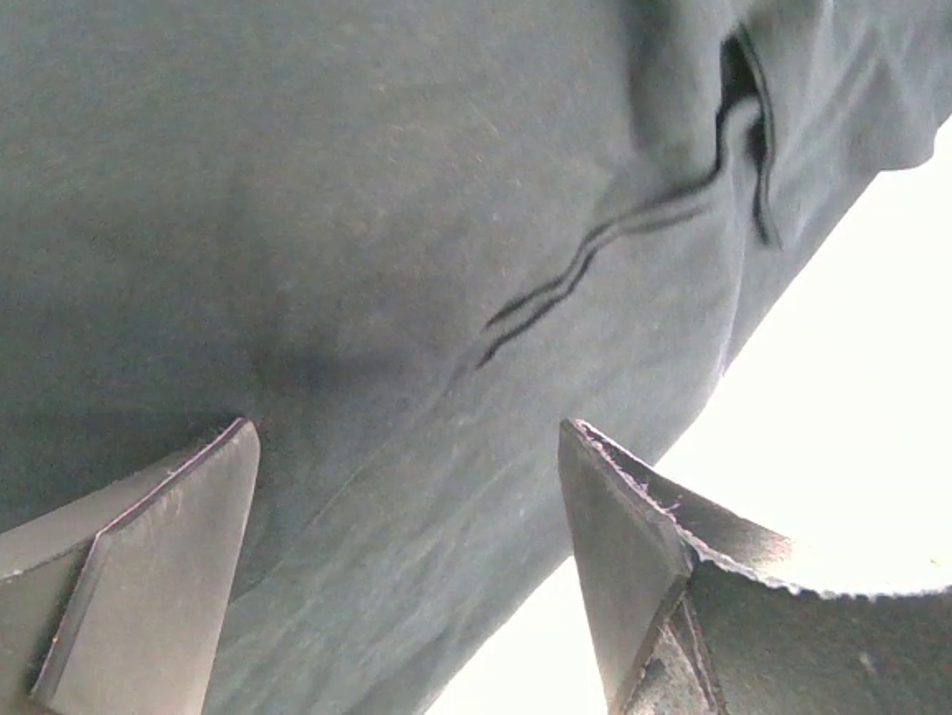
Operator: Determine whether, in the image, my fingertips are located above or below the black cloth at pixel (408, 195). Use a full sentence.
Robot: In the image, the fingertips are below the black cloth at pixel (408, 195).
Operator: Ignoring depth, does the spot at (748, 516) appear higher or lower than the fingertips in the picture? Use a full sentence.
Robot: The spot at (748, 516) is lower in the picture.
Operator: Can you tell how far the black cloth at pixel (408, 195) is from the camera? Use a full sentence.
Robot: The depth of the black cloth at pixel (408, 195) is 15.5 centimeters.
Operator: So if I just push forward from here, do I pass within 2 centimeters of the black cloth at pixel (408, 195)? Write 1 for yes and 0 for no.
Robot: 0
